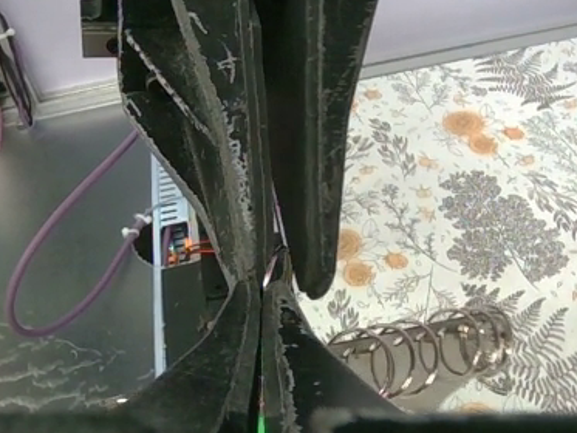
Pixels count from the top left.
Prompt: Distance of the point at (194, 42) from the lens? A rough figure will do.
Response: Roughly 6 inches.

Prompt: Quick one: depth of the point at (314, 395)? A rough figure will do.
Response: 3 inches.

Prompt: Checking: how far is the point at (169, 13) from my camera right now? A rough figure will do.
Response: About 7 inches.

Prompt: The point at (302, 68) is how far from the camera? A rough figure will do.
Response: Its depth is about 6 inches.

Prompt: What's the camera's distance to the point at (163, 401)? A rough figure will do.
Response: Estimated at 3 inches.

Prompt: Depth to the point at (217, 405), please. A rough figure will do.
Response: Roughly 3 inches.

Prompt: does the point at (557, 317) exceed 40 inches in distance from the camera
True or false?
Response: False.

